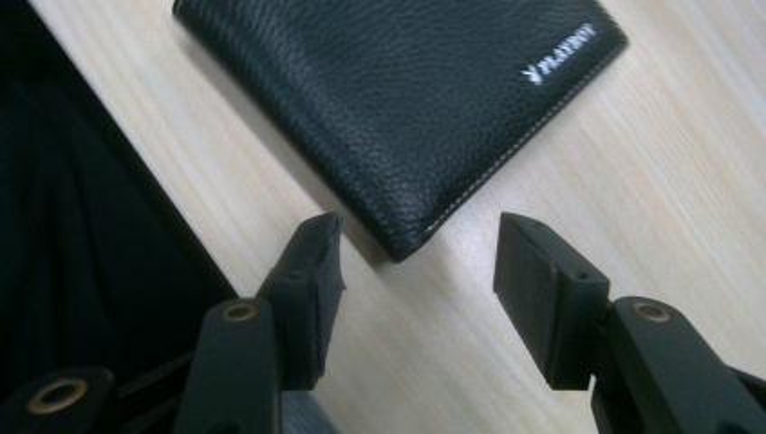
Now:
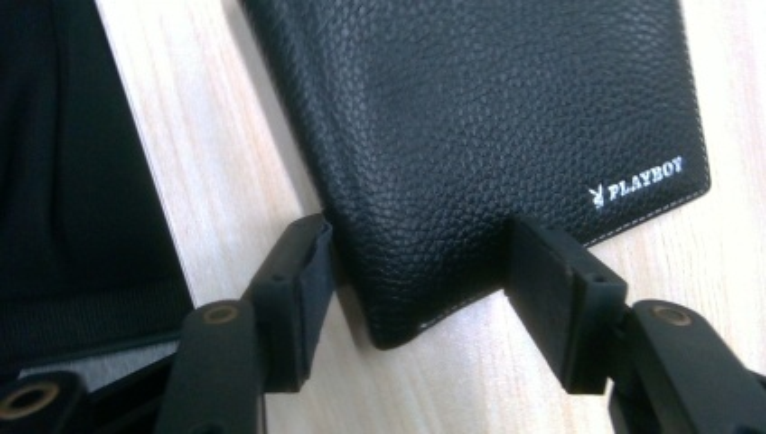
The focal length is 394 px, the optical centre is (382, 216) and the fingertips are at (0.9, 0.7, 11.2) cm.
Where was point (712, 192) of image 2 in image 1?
[635, 48]
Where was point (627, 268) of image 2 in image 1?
[592, 137]
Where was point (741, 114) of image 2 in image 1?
out of view
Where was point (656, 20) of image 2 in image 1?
out of view
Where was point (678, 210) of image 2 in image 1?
[611, 69]
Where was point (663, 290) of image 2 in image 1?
[636, 146]
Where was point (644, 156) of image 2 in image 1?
[555, 31]
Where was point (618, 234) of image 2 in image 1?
[568, 104]
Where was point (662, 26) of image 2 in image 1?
out of view
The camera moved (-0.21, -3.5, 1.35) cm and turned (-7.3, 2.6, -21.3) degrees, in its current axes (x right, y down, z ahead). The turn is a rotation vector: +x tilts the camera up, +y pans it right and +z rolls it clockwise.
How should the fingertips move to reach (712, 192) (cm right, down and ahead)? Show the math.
Match in image 1: (635, 48)
Lens distortion: small
With the camera's turn undone = (635, 48) rotated by (7.3, -2.6, 21.3) degrees = (675, 98)
Shift in y = 98 - 192 = -94 px
Pixels from centre = 98 - 216 = -118 px
Depth = (focal length * move down - pixels from centre * move ahead) / shift = (394 * (-3.5) - (-118) * 1.35) / (-94) = (-1379 - (-159.3)) / (-94) = -1219.7 / (-94) = 13.0 cm
Right of the camera = (x - centre x) * depth / focal length = (712 - 382) * 13.0 / 394 = 10.9 cm
Down from the camera = (y - centre y) * depth / focal length = (192 - 216) * 13.0 / 394 = -0.8 cm
Offset = (right, down, depth) - fingertips = (10.9, -0.8, 13.0) - (0.9, 0.7, 11.2) = (10.0, -1.5, 1.8) cm
Would the fingertips close on that exact spot? no
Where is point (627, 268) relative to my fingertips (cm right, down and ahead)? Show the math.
Match in image 1: (592, 137)
Lens distortion: small
With the camera's turn undone = (592, 137) rotated by (7.3, -2.6, 21.3) degrees = (597, 166)
Shift in y = 166 - 268 = -102 px
Pixels from centre = 166 - 216 = -50 px
Depth = (focal length * move down - pixels from centre * move ahead) / shift = (394 * (-3.5) - (-50) * 1.35) / (-102) = (-1379 - (-67.5)) / (-102) = -1311.5 / (-102) = 12.9 cm
Right of the camera = (x - centre x) * depth / focal length = (627 - 382) * 12.9 / 394 = 8.0 cm
Down from the camera = (y - centre y) * depth / focal length = (268 - 216) * 12.9 / 394 = 1.7 cm
Offset = (right, down, depth) - fingertips = (8.0, 1.7, 12.9) - (0.9, 0.7, 11.2) = (7.1, 1.0, 1.7) cm
Would the fingertips close on that exact spot? no
